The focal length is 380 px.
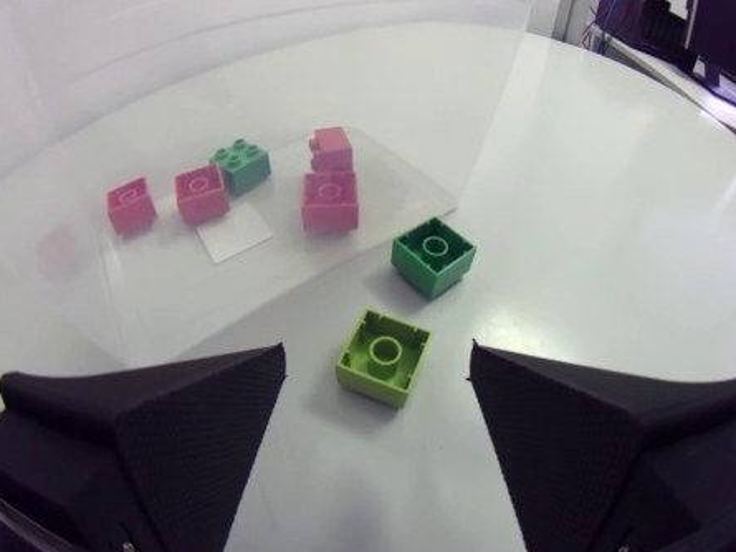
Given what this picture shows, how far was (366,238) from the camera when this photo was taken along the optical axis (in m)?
0.205

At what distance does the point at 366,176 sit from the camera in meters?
0.162

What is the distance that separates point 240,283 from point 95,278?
0.069 metres

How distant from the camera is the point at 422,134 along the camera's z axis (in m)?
0.165

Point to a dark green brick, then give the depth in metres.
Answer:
(435, 256), 0.188 metres

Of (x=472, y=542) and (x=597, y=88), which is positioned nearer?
(x=472, y=542)

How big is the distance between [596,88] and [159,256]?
2.014ft

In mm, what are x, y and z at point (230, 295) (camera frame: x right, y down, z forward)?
(-63, 9, 165)

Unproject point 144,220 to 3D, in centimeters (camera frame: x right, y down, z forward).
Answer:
(-7.3, -1.7, 10.5)

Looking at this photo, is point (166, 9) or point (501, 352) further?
point (501, 352)

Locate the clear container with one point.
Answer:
(161, 301)

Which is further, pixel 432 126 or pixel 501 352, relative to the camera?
pixel 432 126

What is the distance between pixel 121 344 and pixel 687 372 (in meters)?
0.304

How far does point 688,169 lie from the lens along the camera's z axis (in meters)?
0.320

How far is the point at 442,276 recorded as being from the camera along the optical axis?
0.182m

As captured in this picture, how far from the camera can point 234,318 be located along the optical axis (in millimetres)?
182

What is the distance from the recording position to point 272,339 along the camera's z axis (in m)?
0.178

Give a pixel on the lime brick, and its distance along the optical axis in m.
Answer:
(384, 357), 0.162 m

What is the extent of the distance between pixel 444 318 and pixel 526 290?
55 millimetres

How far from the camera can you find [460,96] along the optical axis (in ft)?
0.524
